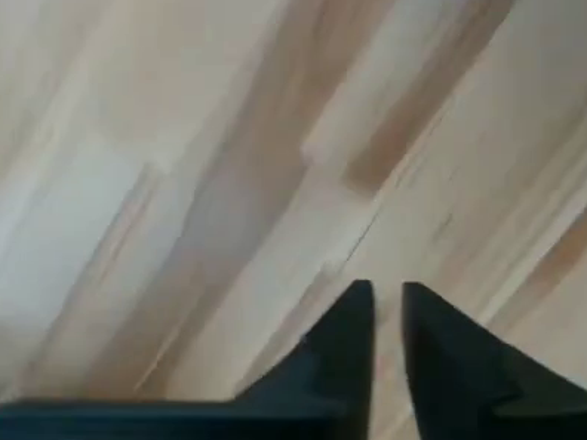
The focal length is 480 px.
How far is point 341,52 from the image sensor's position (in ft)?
0.716

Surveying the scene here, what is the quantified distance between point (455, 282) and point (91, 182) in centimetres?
18.7

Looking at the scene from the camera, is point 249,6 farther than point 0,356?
No

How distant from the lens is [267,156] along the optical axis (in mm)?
233

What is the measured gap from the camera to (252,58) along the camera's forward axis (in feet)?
0.733

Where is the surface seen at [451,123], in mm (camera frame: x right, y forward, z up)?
(74, 219, 45)

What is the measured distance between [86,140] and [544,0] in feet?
0.727

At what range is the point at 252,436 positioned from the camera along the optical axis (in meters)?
0.035

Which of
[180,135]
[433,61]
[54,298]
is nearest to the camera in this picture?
[433,61]

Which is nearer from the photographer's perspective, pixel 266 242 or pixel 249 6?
pixel 249 6

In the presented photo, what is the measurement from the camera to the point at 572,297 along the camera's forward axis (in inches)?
9.11

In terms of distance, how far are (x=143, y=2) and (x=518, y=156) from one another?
186mm

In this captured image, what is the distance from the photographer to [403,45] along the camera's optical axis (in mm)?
214

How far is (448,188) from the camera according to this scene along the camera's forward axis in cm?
22.6

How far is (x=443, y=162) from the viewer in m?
0.224

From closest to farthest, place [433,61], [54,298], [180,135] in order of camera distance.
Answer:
1. [433,61]
2. [180,135]
3. [54,298]

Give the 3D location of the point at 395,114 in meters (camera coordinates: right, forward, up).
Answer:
(0.048, 0.222, 0.049)

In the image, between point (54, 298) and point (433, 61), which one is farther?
point (54, 298)

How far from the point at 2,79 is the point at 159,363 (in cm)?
15.7

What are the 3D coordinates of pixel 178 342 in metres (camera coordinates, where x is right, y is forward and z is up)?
(-0.059, 0.260, -0.065)

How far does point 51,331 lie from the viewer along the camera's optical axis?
0.870ft

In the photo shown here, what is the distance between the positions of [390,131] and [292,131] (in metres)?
0.046

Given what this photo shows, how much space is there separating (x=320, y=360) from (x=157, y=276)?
0.199 meters
